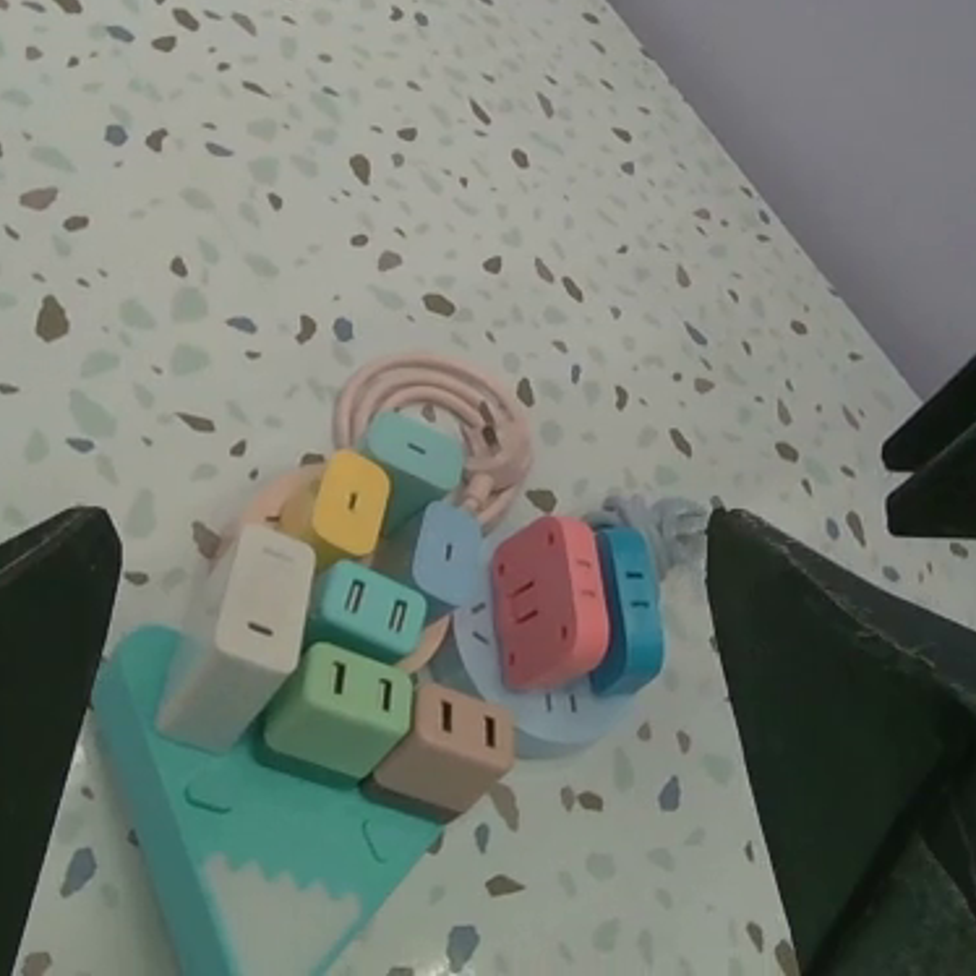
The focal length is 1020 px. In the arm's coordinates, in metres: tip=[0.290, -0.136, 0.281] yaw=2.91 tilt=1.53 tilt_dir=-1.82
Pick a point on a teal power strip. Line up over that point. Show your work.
Teal power strip: at (270, 859)
Where the gripper would land: (43, 890)
Offset right in the picture ≈ 0.062 m
Offset up in the picture ≈ 0.007 m
Picture right, in the arm's axes = (cos(yaw), sin(yaw)) = (cos(2.91), sin(2.91)) = (-0.973, 0.230)
Picture up, in the arm's axes = (-sin(yaw), cos(yaw)) = (-0.230, -0.973)
Move = offset right × picture right + offset up × picture up = 0.062 × (-0.973, 0.230) + 0.007 × (-0.230, -0.973) = (-0.062, 0.007) m
Goal = tip + move = (0.290, -0.136) + (-0.062, 0.007) = (0.228, -0.129) m
Distance to move = √((-0.062)² + 0.007²) = 0.062 m
Lined up already (within 0.02 m)? 0.062 ≥ 0.02, so no
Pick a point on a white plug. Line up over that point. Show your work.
White plug: at (241, 643)
Where the gripper would land: (43, 890)
Offset right in the picture ≈ 0.030 m
Offset up in the picture ≈ 0.057 m
Picture right, in the arm's axes = (cos(yaw), sin(yaw)) = (cos(2.91), sin(2.91)) = (-0.973, 0.230)
Picture up, in the arm's axes = (-sin(yaw), cos(yaw)) = (-0.230, -0.973)
Move = offset right × picture right + offset up × picture up = 0.030 × (-0.973, 0.230) + 0.057 × (-0.230, -0.973) = (-0.042, -0.049) m
Goal = tip + move = (0.290, -0.136) + (-0.042, -0.049) = (0.248, -0.185) m
Distance to move = √((-0.042)² + (-0.049)²) = 0.065 m
Lined up already (within 0.02 m)? 0.065 ≥ 0.02, so no
